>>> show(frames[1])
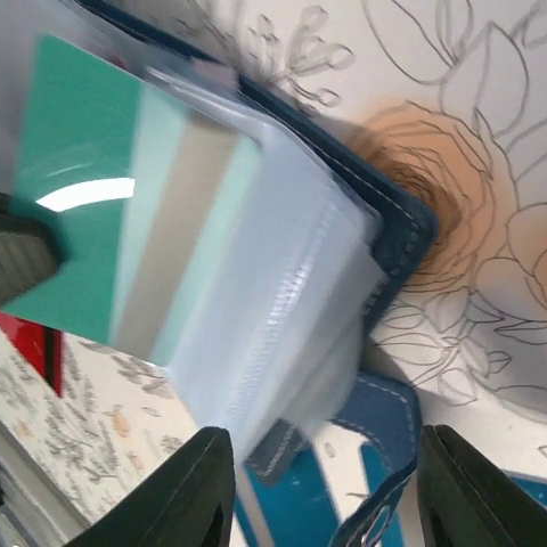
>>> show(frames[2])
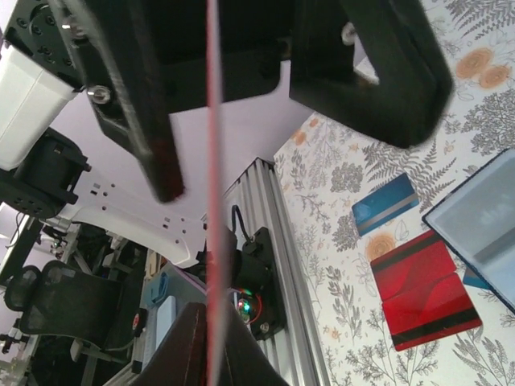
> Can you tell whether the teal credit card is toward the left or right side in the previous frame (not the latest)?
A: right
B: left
B
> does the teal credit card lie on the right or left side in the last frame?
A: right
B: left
A
